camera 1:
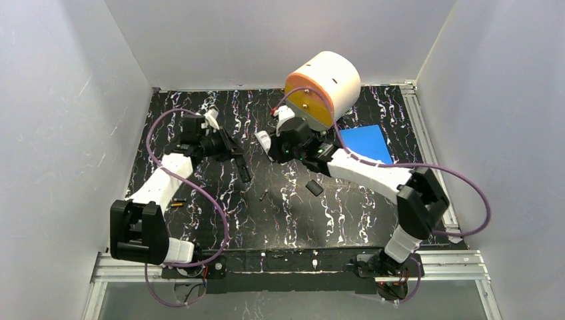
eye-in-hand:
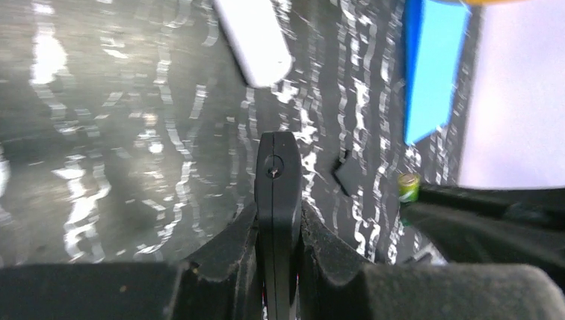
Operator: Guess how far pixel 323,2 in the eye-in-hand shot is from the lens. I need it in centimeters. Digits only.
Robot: 33
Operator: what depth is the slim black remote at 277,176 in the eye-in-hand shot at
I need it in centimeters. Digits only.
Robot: 9
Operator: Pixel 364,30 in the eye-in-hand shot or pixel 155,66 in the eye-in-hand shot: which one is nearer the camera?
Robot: pixel 155,66 in the eye-in-hand shot
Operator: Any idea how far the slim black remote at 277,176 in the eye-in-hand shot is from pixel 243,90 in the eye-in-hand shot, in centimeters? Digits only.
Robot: 21
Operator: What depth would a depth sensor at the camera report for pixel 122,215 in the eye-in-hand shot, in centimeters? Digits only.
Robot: 24
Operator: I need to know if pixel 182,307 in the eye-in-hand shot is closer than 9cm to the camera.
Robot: Yes.
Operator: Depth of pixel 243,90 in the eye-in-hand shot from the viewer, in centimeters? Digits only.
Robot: 29
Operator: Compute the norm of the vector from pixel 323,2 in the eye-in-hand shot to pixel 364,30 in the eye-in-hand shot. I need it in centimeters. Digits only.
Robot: 8
